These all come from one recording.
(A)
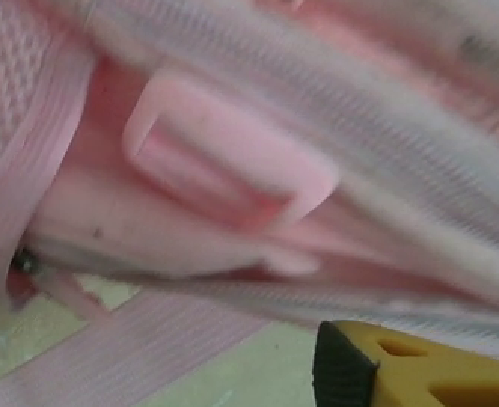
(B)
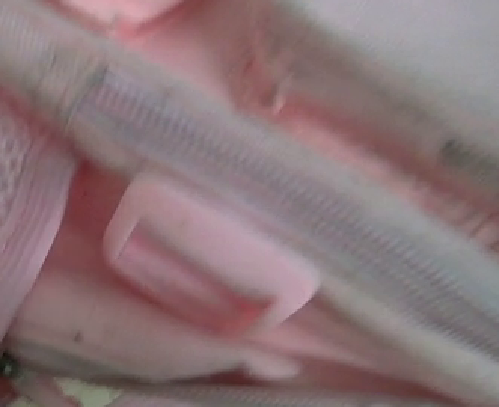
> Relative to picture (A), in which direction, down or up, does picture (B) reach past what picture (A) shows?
up
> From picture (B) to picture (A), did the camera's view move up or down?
down
